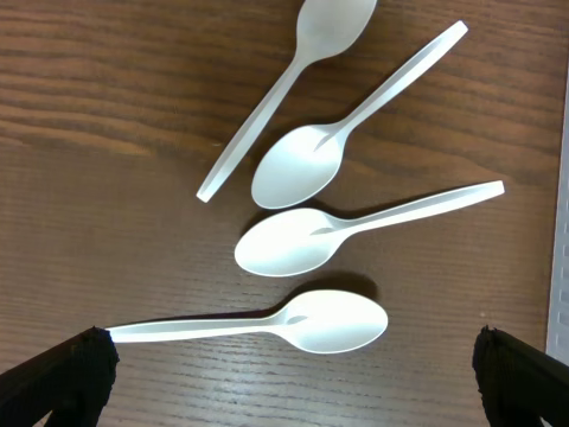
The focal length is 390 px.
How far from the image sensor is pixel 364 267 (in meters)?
0.23

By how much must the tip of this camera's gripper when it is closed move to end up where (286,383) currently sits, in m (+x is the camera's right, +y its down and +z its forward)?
(0.000, 0.070, 0.139)

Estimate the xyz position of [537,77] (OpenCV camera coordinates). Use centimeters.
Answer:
(15.8, -8.5, 23.5)

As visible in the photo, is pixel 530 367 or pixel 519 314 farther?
pixel 519 314

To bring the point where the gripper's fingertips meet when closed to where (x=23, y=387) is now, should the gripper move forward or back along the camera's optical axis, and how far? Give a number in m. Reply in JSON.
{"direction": "back", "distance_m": 0.029}

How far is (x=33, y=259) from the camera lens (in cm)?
23.1

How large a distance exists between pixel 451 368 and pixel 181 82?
0.24 metres

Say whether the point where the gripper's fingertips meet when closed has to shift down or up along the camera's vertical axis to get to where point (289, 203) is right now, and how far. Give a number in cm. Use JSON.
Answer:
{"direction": "up", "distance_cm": 4.0}

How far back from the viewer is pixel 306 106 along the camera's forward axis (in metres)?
0.23

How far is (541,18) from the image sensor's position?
0.772 ft

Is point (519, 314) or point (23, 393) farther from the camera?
point (519, 314)

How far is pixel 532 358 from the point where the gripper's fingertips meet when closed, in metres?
0.05

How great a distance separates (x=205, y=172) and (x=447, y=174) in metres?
0.15

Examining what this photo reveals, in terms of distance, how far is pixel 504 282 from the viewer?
0.24m

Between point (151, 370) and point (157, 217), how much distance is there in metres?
0.09

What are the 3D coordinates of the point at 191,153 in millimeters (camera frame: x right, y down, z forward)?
(-56, -36, 232)

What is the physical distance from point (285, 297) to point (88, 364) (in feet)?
0.51

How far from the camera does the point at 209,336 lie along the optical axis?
231 mm

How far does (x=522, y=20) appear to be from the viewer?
235mm

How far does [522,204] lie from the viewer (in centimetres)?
23.6

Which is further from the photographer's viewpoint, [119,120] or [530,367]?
[119,120]

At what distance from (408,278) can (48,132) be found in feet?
0.77

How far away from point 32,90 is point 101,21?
58 millimetres

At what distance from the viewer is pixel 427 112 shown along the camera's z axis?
0.769 feet

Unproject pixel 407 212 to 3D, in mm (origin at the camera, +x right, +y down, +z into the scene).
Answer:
(75, 0, 234)
